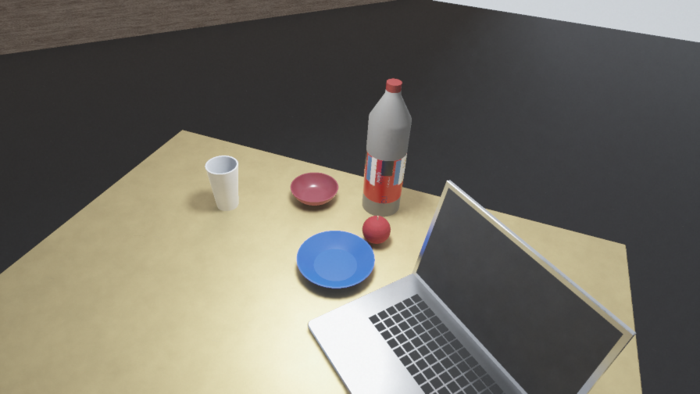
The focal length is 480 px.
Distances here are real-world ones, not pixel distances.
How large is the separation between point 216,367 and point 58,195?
204.2 centimetres

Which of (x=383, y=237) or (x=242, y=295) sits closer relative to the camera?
(x=242, y=295)

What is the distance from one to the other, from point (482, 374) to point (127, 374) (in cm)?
57.4

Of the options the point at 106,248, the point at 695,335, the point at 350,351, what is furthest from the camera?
the point at 695,335

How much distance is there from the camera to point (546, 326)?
27.72 inches

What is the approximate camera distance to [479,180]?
263.5cm

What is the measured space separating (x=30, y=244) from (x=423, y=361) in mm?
2030

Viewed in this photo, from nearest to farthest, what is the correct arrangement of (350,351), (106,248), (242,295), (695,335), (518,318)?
(518,318) → (350,351) → (242,295) → (106,248) → (695,335)

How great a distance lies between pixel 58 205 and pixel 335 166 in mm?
1398

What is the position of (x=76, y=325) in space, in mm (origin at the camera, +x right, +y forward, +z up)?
(-476, 835, -224)

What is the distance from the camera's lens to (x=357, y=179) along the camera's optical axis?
119.7 cm

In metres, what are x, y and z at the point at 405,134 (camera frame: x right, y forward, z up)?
(0.111, 0.965, 0.127)

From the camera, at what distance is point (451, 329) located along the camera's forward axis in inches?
33.44

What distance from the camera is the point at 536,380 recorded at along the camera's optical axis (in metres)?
0.73

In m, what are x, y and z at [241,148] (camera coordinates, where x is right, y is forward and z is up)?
(-0.291, 1.277, 0.128)

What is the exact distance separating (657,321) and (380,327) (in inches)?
65.04

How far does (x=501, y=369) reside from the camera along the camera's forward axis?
0.79 meters

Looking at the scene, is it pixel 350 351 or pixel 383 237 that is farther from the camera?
pixel 383 237

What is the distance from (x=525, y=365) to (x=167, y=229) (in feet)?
2.46

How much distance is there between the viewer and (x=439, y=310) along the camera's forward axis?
2.887 ft

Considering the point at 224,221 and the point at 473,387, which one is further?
the point at 224,221

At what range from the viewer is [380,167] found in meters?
1.01

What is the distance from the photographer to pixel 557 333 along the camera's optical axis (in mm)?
690
